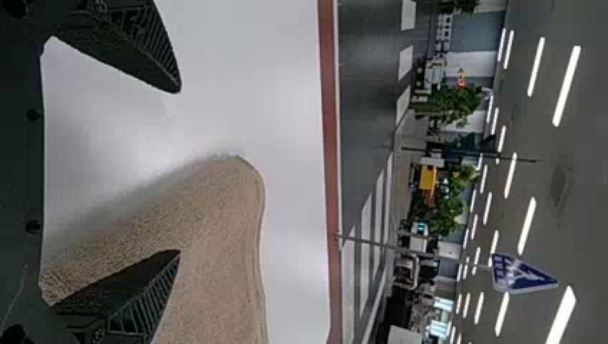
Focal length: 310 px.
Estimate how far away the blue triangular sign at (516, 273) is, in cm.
259.7
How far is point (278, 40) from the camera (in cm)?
35.9
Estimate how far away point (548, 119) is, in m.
5.676
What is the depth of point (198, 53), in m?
0.262
